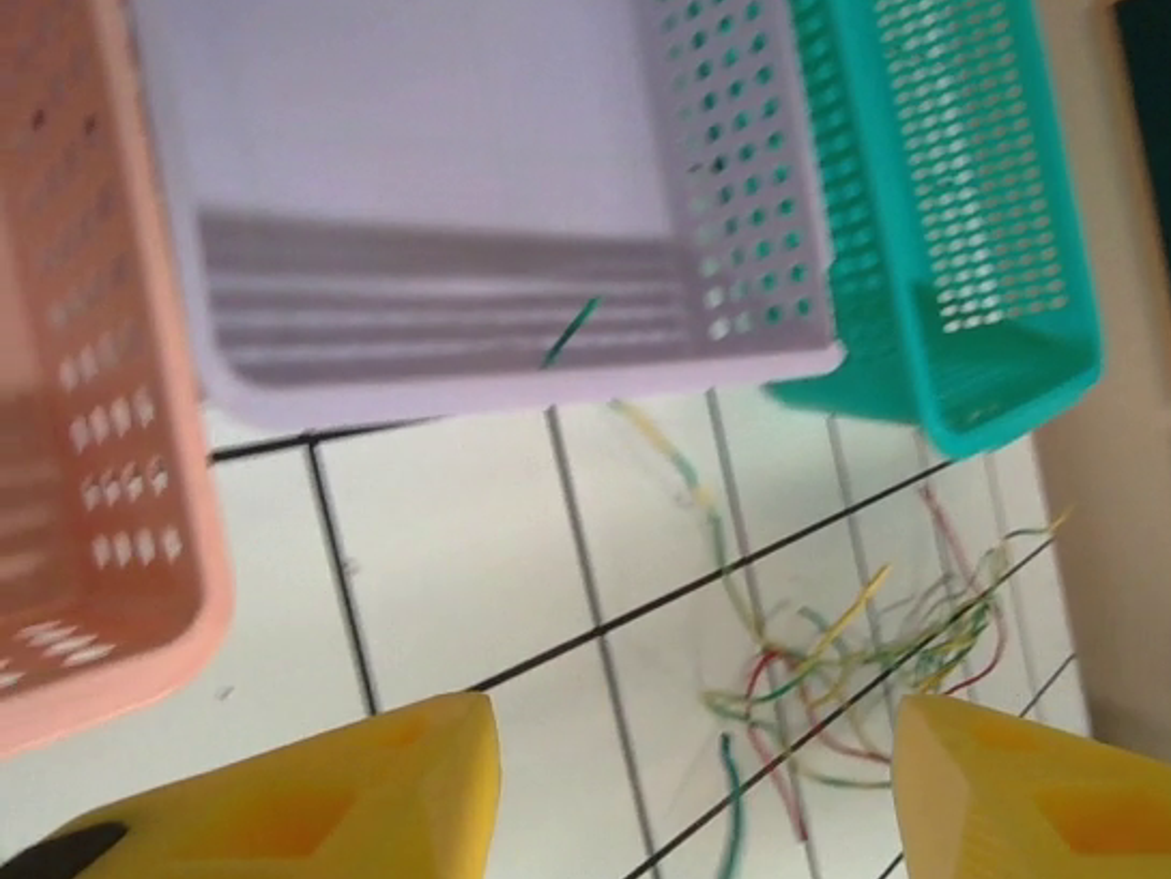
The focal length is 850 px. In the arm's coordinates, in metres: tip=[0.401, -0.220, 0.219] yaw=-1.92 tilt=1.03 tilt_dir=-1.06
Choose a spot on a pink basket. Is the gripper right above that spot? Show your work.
Pink basket: at (112, 546)
Spot straight below the gripper: (135, 674)
Offset right in the image ~ -0.019 m
Offset up in the image ~ 0.030 m
Image right, in the arm's axes = (cos(yaw), sin(yaw)) = (cos(-1.92), sin(-1.92)) = (-0.342, -0.940)
Image up, in the arm's axes = (-sin(yaw), cos(yaw)) = (0.940, -0.342)
Move = offset right * image right + offset up * image up = -0.019 * (-0.342, -0.940) + 0.030 * (0.940, -0.342) = (0.035, 0.008) m
Goal = tip + move = (0.401, -0.220) + (0.035, 0.008) = (0.436, -0.212) m
Distance to move = sqrt(0.035**2 + 0.008**2) = 0.036 m
Lined up (within 0.02 m)? 0.036 >= 0.02, so no
